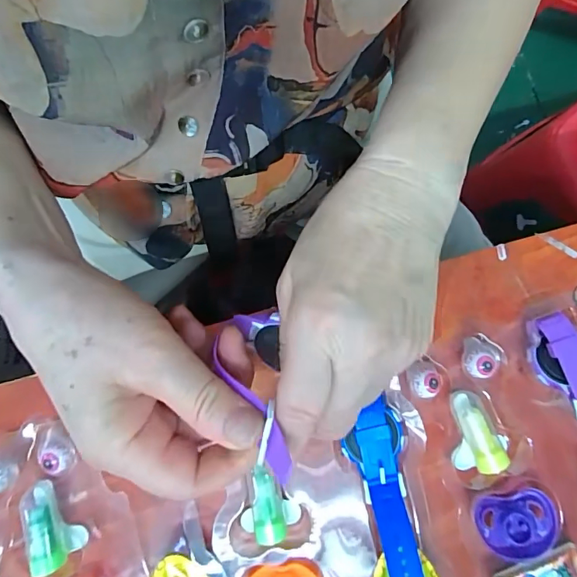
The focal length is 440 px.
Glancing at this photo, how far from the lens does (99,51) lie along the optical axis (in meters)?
0.194

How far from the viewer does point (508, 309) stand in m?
0.301

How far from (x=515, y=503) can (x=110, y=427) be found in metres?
0.239

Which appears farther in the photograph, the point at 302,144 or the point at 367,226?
the point at 302,144

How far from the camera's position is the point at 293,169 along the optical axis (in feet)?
1.090

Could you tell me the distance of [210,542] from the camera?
272mm

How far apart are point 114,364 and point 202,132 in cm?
14.1

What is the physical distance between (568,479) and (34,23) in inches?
14.69

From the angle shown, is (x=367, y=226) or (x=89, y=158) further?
(x=89, y=158)

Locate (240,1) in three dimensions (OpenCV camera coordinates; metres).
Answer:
(-0.023, -0.139, 0.198)

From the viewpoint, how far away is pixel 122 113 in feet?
0.711

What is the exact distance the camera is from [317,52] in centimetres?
19.0

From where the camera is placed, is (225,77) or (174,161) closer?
(225,77)

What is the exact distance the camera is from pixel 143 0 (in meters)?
0.181

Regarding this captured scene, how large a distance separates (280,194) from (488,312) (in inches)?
6.81

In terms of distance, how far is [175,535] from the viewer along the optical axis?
27.4 cm

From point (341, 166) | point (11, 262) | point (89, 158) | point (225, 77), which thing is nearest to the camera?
point (11, 262)

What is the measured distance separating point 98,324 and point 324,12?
0.161 metres

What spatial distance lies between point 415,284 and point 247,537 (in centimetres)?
19.3

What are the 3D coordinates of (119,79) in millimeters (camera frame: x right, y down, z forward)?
(-83, -103, 205)

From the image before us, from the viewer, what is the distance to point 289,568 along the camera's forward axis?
0.918ft

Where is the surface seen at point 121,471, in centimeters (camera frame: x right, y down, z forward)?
(-6.8, 7.2, 19.1)

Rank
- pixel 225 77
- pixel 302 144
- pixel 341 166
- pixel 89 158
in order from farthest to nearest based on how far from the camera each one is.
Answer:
pixel 341 166 > pixel 302 144 > pixel 89 158 > pixel 225 77
